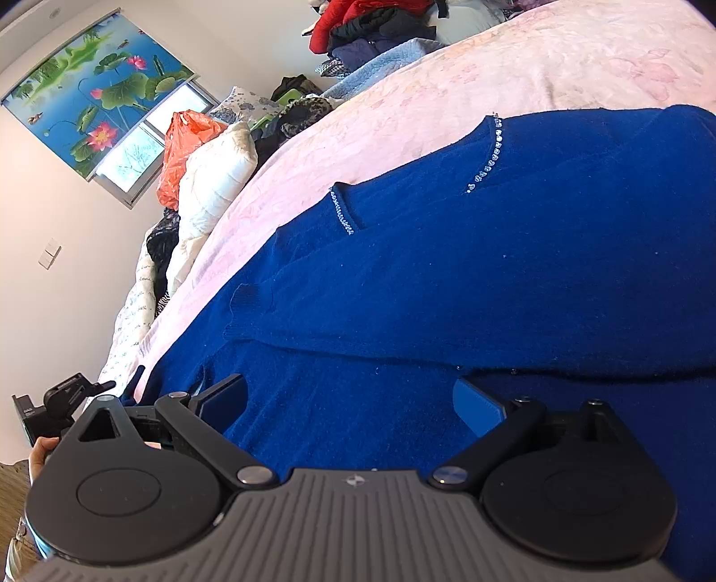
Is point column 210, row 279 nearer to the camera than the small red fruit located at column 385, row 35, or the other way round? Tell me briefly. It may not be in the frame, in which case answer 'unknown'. unknown
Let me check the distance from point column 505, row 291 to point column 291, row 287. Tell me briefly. About 19.7 centimetres apart.
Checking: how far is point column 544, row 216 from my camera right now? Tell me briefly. That's 15.5 centimetres.
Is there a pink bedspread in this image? Yes
